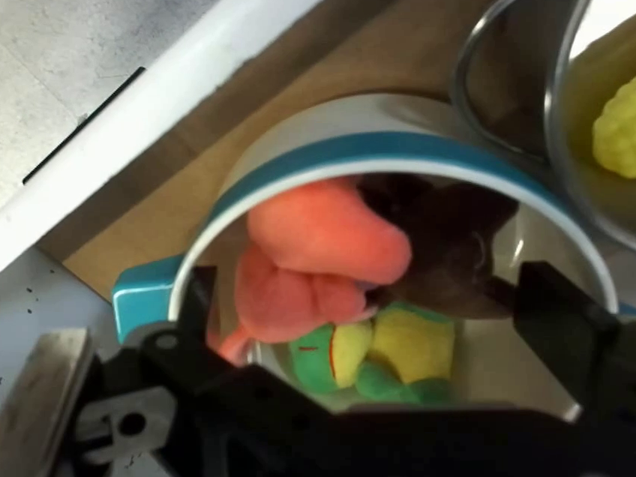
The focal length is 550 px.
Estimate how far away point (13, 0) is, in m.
0.691
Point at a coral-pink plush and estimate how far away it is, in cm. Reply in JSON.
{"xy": [325, 234], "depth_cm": 15.0}
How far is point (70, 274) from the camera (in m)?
0.238
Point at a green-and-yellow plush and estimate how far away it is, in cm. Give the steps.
Pixel: (410, 343)
Edges: (289, 346), (452, 355)
Size in the image = sqrt((452 - 289)**2 + (355 - 346)**2) = 163 px
True size ~ 6.1 cm
Distance from the camera = focal length * true size / size in the image = 550 * 6.1 / 163 = 20.6 cm
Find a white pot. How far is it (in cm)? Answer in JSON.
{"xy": [393, 146], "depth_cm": 13.4}
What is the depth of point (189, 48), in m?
0.111
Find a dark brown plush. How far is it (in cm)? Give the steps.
Pixel: (445, 253)
Edges: (429, 309), (439, 186)
Size in the image = sqrt((439 - 429)**2 + (309 - 186)**2) = 123 px
True size ~ 3.8 cm
Distance from the camera = focal length * true size / size in the image = 550 * 3.8 / 123 = 17.0 cm
